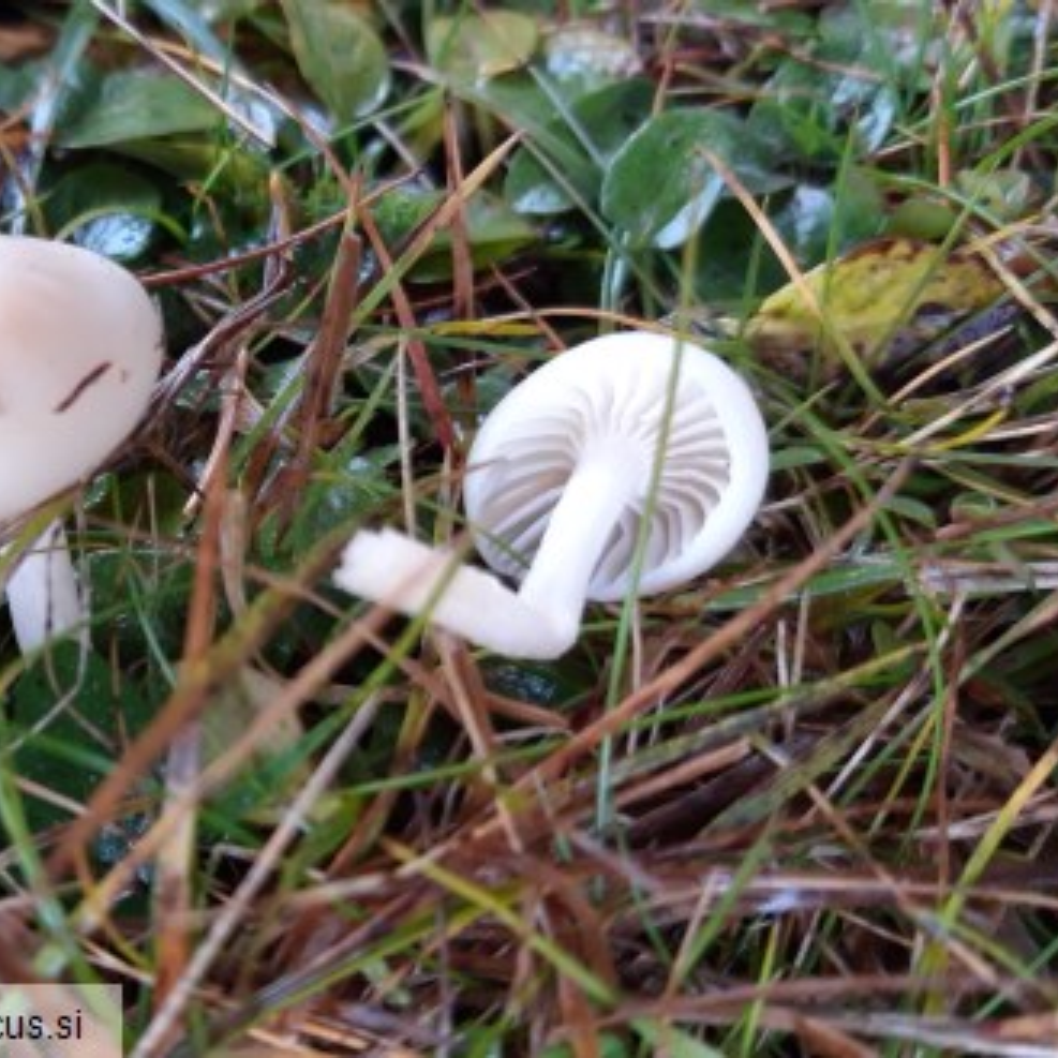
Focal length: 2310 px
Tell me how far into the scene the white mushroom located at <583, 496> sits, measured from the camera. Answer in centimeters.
23.6 centimeters

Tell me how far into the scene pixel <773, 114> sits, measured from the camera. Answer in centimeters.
27.6 centimeters

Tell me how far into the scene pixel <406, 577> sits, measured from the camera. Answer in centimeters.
21.4 centimeters

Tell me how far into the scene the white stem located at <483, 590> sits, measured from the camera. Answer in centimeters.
22.1 centimeters

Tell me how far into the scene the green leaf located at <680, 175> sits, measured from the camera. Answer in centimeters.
26.7 centimeters

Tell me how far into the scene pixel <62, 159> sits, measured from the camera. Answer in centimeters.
28.4 centimeters

